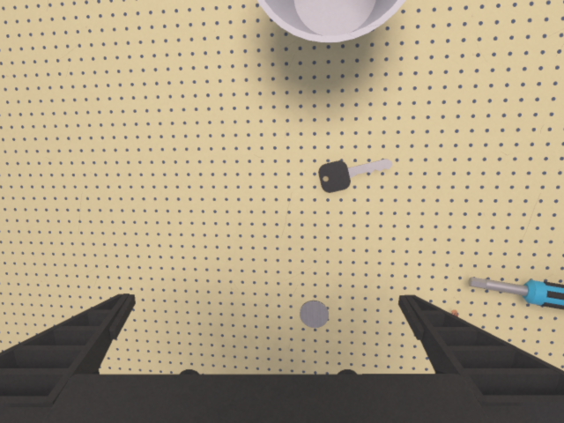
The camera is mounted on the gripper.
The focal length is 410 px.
Would you say the key at 345,173 lies more than 0.7 m from where the camera is? True or false?
False.
Would you say the point at 534,199 lies more than 0.48 m from where the camera is? True or false?
False.
Would you say the screwdriver at 556,295 lies more than 0.2 m from where the camera is? True or false?
True.
